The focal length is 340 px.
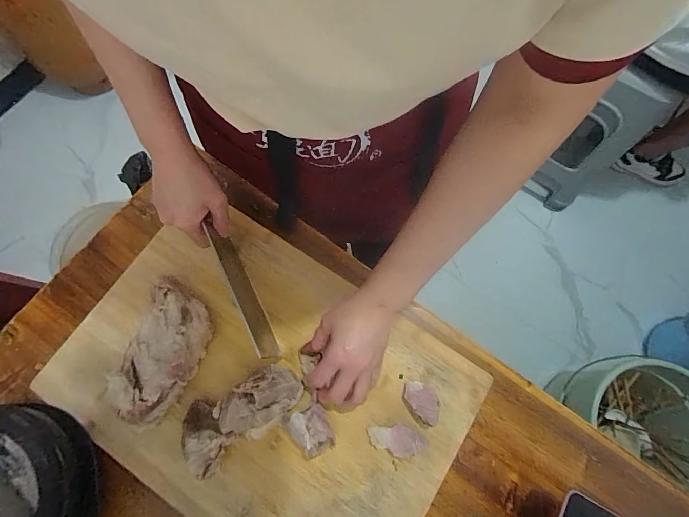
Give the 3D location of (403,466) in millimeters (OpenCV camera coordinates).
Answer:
(72, 253, 414)

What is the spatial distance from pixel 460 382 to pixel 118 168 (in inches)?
61.47

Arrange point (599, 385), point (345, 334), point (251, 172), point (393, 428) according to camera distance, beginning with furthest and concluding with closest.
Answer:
point (599, 385) → point (251, 172) → point (393, 428) → point (345, 334)

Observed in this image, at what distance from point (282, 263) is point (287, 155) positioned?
6.28 inches

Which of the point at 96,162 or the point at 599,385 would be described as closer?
the point at 599,385

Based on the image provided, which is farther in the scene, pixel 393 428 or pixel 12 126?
pixel 12 126

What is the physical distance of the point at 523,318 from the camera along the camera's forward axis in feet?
4.280

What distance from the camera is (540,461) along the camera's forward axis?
0.429 meters

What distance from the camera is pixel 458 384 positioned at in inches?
17.46

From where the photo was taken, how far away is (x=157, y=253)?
48.5cm

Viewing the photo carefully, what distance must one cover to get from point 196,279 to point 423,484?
1.295 ft

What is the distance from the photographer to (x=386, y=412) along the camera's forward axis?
0.427 m

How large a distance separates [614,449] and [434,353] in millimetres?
253

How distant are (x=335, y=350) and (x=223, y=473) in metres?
0.214

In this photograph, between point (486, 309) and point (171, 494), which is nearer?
point (171, 494)

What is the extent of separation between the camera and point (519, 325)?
4.266 ft

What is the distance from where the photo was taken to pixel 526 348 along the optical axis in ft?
4.096

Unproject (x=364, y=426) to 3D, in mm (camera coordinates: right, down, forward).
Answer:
(25, 210, 425)

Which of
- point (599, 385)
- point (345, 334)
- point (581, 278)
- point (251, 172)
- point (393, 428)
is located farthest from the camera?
point (581, 278)

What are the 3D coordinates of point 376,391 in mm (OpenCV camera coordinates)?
(41, 170, 437)

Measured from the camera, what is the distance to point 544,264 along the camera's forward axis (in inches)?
51.92

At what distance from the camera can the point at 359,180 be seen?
49.6 centimetres

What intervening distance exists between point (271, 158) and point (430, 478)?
47.3cm
